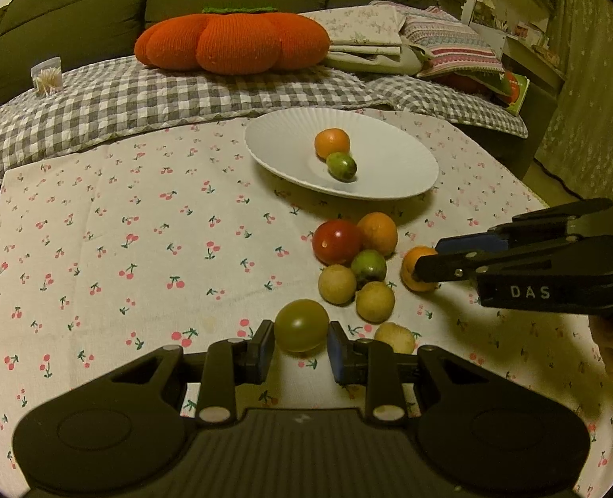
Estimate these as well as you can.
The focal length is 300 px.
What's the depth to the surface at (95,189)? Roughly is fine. About 26 cm
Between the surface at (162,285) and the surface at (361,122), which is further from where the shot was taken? The surface at (361,122)
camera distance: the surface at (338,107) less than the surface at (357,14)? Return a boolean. True
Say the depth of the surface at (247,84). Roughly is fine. About 41 cm
